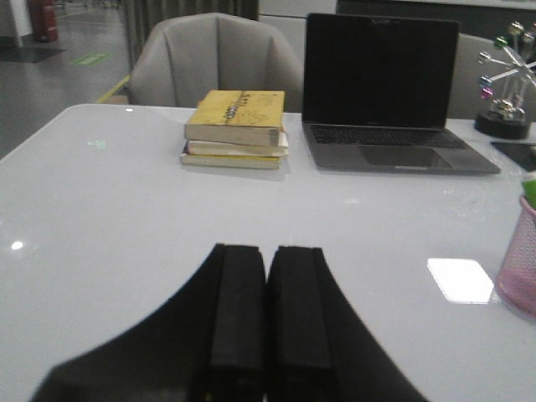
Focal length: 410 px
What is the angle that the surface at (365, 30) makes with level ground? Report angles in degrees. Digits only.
81

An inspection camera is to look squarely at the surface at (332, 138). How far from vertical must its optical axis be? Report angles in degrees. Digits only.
1

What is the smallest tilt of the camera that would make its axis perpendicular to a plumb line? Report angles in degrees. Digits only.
29

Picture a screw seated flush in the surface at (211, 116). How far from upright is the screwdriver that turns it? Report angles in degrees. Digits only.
3

